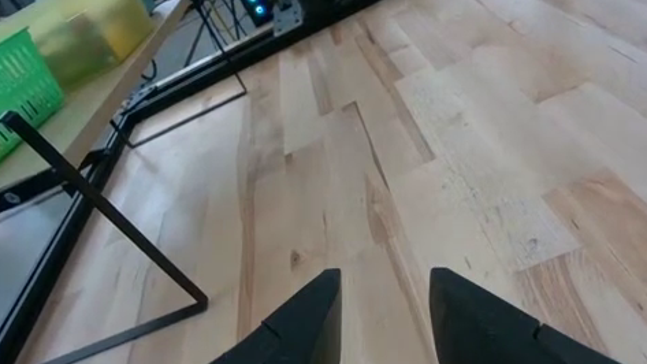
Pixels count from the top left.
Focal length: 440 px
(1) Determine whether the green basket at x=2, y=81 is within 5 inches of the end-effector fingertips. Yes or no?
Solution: No.
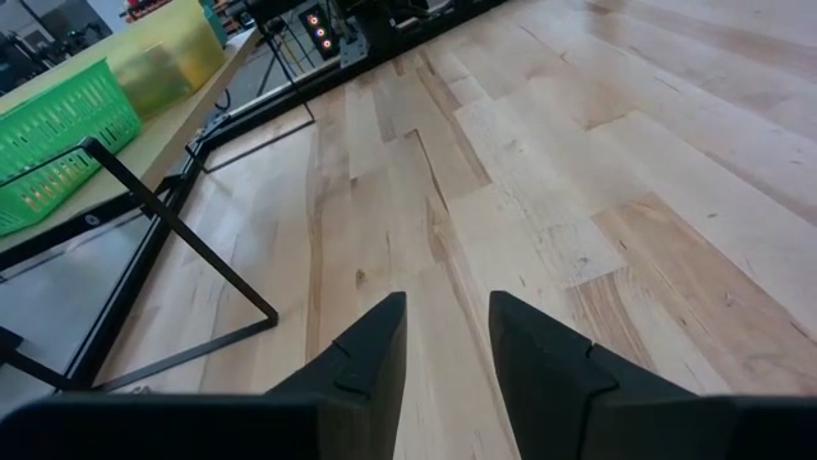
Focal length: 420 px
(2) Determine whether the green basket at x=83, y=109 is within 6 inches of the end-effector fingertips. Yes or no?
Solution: No.
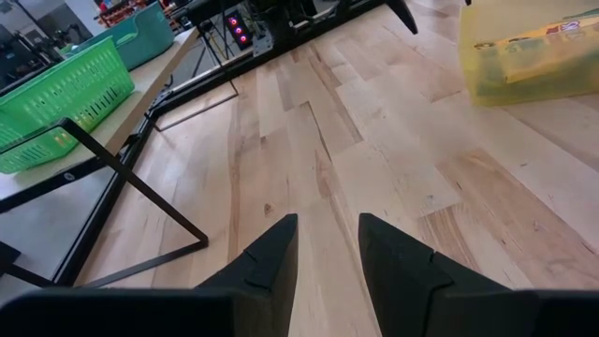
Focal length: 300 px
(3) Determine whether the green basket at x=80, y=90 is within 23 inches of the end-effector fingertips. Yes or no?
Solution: Yes.
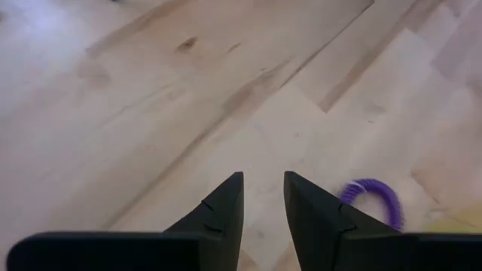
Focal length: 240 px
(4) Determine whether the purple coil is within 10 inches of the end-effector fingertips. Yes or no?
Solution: Yes.
